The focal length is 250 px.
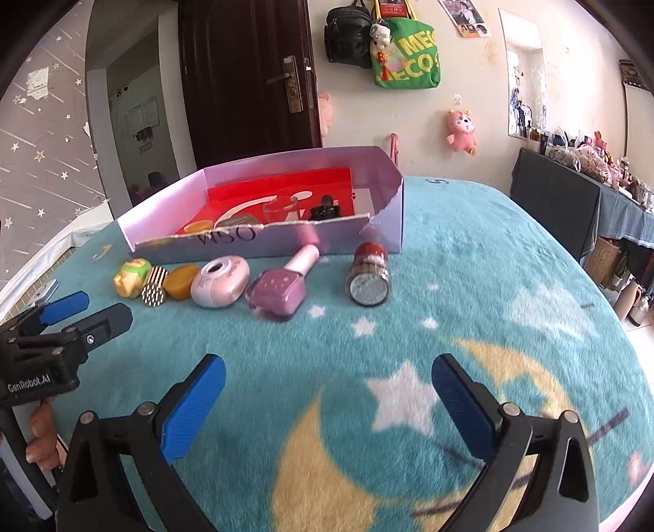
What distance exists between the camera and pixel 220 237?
206 mm

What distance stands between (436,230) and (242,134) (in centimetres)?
111.9

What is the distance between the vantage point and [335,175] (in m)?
0.371

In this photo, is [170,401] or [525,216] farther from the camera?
[525,216]

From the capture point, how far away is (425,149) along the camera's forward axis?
1.111 meters

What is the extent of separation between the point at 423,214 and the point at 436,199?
0.066 m

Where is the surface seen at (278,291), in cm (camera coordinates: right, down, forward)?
(-3.2, 0.5, 16.0)

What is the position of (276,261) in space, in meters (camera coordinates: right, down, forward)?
(-0.047, -0.021, 0.225)

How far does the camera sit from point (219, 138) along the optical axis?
3.449 feet

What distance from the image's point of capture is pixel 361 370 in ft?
0.422

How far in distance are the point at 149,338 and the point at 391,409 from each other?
179 mm

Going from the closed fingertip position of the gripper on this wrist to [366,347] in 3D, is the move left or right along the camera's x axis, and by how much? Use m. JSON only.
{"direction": "right", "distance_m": 0.021}

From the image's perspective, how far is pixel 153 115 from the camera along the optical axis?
2731mm

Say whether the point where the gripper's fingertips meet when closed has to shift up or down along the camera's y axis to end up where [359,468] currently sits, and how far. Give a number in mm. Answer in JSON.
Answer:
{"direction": "down", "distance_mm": 43}

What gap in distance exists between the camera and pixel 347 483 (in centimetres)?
8.1

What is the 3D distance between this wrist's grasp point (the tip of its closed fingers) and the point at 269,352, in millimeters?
40

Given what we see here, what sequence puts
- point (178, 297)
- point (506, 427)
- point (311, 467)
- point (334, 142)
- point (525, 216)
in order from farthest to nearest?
point (334, 142), point (525, 216), point (178, 297), point (311, 467), point (506, 427)

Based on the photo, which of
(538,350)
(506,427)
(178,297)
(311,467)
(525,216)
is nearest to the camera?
(506,427)

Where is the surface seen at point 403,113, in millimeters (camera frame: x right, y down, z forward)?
(381, -862, 1012)

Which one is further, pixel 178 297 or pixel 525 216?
pixel 525 216

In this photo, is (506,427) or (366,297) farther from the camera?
(366,297)

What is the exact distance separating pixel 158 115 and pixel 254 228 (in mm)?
4686

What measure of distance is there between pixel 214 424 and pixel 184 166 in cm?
171.1

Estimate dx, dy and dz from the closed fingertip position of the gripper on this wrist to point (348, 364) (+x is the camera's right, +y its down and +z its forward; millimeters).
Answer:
(10, 7, 4)

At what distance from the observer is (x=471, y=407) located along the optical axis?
6.7 centimetres

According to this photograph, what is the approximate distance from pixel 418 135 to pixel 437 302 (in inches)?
49.65

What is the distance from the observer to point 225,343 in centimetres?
15.1
